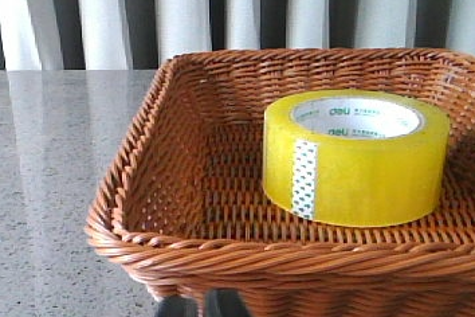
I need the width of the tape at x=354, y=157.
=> Approx. 4.2 in
